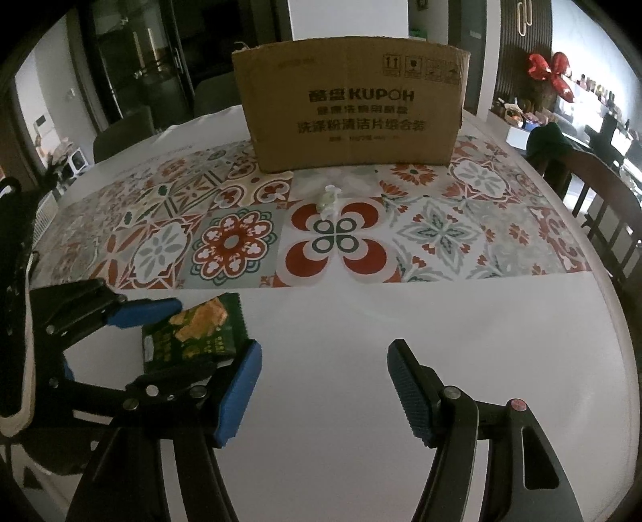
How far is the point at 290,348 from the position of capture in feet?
0.485

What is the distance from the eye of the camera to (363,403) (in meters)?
0.125

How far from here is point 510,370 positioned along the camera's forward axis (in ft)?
0.397

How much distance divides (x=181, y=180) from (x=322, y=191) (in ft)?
0.730

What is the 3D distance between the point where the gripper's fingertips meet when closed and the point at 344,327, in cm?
2.7

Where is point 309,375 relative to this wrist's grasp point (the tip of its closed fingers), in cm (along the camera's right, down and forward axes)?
(-1.0, 2.2, 0.8)

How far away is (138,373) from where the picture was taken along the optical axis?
0.455 feet

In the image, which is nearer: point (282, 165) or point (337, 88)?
point (337, 88)

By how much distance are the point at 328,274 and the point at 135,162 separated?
593mm

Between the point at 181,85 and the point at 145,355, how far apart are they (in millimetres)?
1725

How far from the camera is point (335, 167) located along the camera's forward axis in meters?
0.263

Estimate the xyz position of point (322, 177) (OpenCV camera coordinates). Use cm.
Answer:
(-0.3, -10.7, 25.3)

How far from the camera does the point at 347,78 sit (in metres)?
0.174

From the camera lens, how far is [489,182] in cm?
23.6

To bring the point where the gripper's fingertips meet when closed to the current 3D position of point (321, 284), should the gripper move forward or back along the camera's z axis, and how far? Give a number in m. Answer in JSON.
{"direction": "forward", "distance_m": 0.044}

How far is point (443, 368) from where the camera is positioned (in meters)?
0.131

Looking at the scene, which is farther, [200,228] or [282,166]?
[282,166]

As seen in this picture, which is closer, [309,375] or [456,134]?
[309,375]

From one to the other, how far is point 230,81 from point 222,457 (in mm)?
794

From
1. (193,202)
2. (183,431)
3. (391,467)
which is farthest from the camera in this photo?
(193,202)

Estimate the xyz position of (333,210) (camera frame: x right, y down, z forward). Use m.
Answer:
(0.007, -0.058, 0.211)

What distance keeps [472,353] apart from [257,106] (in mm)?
275

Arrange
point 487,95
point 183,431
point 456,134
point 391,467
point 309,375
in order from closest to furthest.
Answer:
point 183,431, point 391,467, point 309,375, point 456,134, point 487,95

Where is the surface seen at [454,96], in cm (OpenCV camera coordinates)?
(13.2, -18.3, 17.6)

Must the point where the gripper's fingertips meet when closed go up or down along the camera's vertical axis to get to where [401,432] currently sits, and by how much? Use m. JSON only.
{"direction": "down", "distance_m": 0.050}

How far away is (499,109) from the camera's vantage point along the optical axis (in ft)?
4.598

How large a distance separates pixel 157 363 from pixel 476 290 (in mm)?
235
